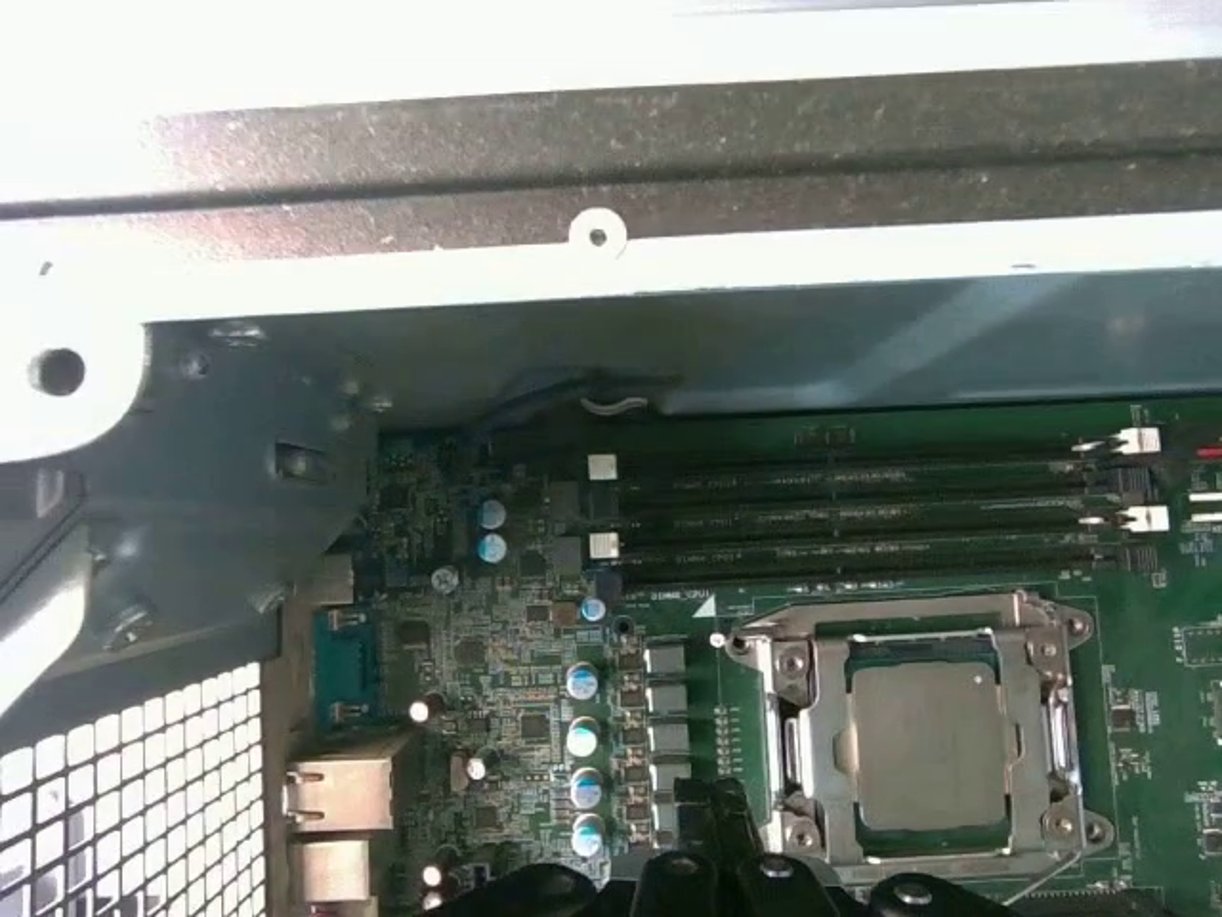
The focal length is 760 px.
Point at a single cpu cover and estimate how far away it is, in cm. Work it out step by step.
Pixel: (927, 616)
Endpoints: (758, 756), (1076, 736)
Span in the image = √((1076 − 758)² + (756 − 736)²) = 319 px
True span ≈ 8.5 cm
Distance from the camera = focal length × true span ÷ span in the image = 760 × 8.5 ÷ 319 = 20.3 cm
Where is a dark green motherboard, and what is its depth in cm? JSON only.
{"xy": [516, 767], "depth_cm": 20.9}
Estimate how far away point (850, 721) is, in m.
0.202
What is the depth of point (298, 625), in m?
0.191
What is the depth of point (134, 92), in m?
0.067
